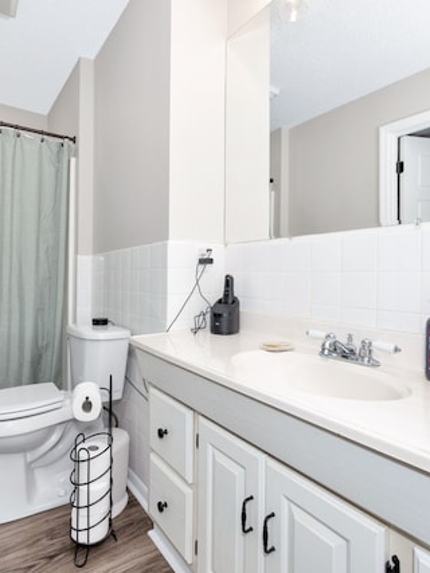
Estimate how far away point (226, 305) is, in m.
1.330
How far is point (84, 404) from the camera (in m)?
1.351
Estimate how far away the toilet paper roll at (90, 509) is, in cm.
122.3
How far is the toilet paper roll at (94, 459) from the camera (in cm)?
124.8
